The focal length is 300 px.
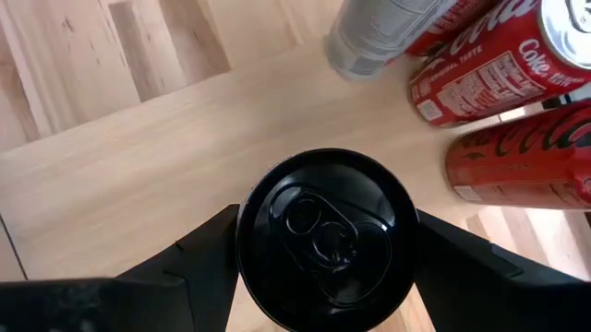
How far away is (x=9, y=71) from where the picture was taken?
0.847 feet

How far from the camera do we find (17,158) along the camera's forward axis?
21.5 cm

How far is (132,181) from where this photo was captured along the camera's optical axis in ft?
0.742

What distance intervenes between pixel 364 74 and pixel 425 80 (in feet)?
0.157

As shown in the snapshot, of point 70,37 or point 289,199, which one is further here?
point 70,37

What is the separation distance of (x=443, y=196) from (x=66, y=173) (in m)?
0.302

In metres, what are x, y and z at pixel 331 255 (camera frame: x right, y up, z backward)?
(0.008, -0.025, -0.085)

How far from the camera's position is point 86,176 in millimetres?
221

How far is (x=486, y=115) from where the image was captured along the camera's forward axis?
0.212 meters

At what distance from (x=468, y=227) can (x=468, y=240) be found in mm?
273

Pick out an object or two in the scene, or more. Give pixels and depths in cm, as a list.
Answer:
- black-topped can (324, 238): 8.6 cm

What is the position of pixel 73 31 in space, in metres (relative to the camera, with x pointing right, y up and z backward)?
(-0.207, 0.122, -0.268)

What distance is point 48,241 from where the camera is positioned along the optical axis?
0.701 ft

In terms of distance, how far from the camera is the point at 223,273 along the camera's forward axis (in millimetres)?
79

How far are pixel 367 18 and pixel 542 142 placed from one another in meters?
0.124

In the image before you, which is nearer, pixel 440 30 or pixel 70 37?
pixel 440 30

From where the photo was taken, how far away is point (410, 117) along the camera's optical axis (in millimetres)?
263

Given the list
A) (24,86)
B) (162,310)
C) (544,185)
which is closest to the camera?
(162,310)
